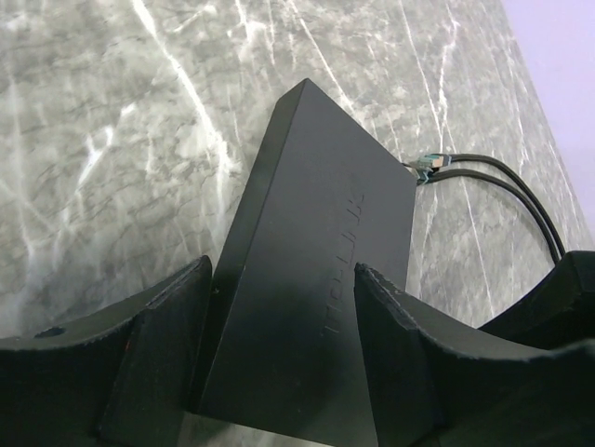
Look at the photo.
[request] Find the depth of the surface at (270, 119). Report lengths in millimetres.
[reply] 197 millimeters
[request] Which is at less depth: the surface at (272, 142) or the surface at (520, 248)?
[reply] The surface at (272, 142)
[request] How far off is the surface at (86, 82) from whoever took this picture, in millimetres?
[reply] 140 millimeters
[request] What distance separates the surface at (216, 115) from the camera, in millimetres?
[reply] 175 millimeters
